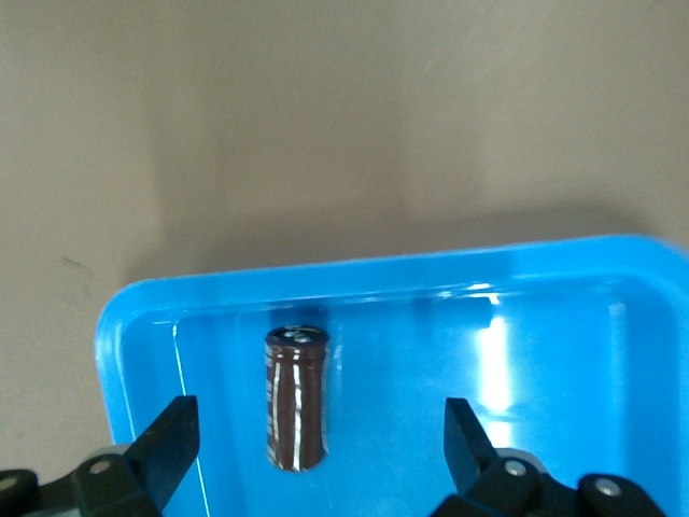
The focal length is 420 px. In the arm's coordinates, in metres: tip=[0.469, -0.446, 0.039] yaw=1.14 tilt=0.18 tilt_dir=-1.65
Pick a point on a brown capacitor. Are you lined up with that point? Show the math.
Brown capacitor: pixel (296, 400)
Where the gripper would land: (342, 374)
Gap right in the image ≈ -0.016 m
Gap up in the image ≈ -0.003 m
Image right, in the arm's axes = (cos(yaw), sin(yaw)) = (cos(1.14), sin(1.14)) = (0.418, 0.909)
Image up, in the arm's axes = (-sin(yaw), cos(yaw)) = (-0.909, 0.418)
Move = gap right * image right + gap up * image up = -0.016 * (0.418, 0.909) + (-0.003) * (-0.909, 0.418) = (-0.004, -0.016) m
New position = tip + move = (0.469, -0.446) + (-0.004, -0.016) = (0.465, -0.462) m
Length of the move = sqrt((-0.004)^2 + (-0.016)^2) = 0.016 m
Lined up (within 0.02 m)? 0.016 < 0.02, so yes
